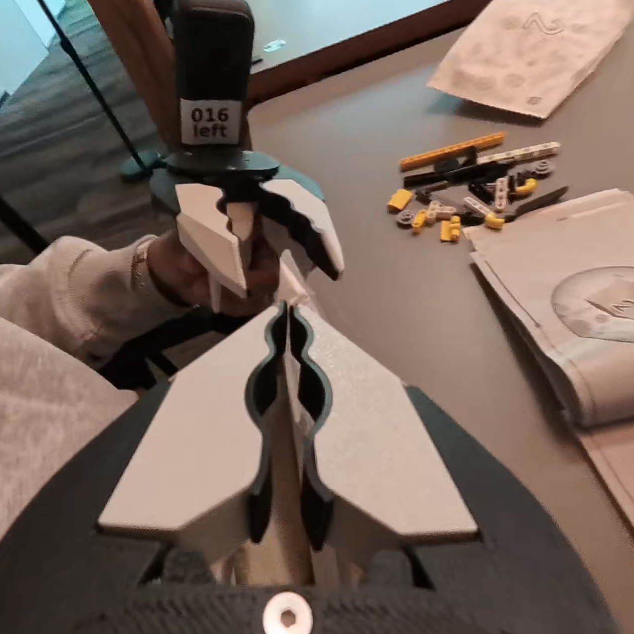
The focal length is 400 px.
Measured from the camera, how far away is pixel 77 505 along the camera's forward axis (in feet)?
0.205

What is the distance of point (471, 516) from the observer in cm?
6.6

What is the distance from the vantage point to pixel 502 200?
379 mm

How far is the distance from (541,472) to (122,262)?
34.3 centimetres

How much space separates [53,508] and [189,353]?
4.142ft

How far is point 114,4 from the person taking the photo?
1441 mm

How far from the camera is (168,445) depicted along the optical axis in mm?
75

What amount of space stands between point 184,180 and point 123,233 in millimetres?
1779

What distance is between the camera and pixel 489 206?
15.30 inches

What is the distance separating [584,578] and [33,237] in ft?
2.270

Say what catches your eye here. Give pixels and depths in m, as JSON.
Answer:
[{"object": "white paper bag", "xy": [537, 50], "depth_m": 0.471}, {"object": "grey table", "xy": [407, 329], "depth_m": 0.326}]

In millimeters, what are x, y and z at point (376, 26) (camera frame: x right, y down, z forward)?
(80, -408, 611)

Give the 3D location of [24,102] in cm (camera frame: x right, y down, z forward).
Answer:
(-251.3, -179.8, 338.1)

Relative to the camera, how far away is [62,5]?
16.370 ft

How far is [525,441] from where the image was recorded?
0.842ft
